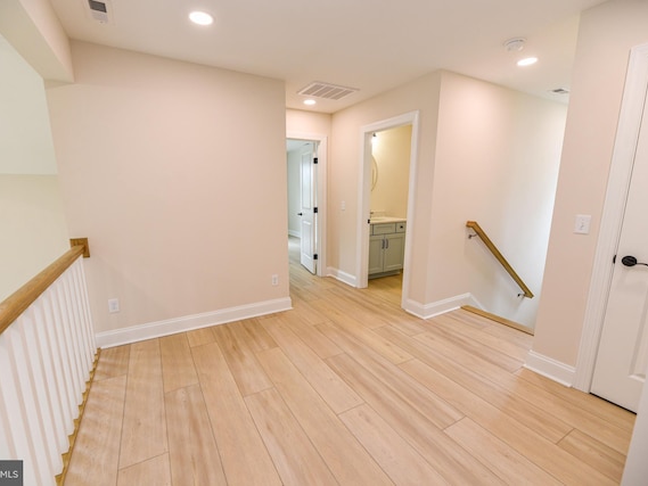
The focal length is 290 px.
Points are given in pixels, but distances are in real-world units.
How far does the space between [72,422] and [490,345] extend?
3.09m

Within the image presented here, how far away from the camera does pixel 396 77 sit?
118 inches

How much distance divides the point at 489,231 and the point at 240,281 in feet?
9.60

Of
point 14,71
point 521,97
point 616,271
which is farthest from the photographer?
point 521,97

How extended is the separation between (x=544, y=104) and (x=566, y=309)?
293 cm

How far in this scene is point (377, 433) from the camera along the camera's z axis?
166cm

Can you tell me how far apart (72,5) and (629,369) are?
4110 millimetres

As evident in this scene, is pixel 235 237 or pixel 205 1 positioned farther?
pixel 235 237

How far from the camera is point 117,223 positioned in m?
2.36

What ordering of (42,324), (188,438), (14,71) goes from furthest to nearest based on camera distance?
(14,71)
(188,438)
(42,324)

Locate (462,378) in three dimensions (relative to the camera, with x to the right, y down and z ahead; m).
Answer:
(1.01, 1.00, 2.19)

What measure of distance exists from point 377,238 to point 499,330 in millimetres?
1954

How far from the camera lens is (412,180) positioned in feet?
10.3

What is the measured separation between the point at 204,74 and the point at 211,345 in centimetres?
245

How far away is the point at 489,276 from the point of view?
3679 mm

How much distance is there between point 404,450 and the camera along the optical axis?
5.12ft

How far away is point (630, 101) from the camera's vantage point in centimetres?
181

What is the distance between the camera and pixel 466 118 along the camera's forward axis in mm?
3030

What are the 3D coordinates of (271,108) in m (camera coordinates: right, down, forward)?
(-0.55, -1.38, 2.93)

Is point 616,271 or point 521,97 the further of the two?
point 521,97

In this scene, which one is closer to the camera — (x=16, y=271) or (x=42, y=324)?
(x=42, y=324)

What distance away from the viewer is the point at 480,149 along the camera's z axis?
3201 millimetres

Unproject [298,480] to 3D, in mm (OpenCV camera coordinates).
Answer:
(-124, 1130, 1367)
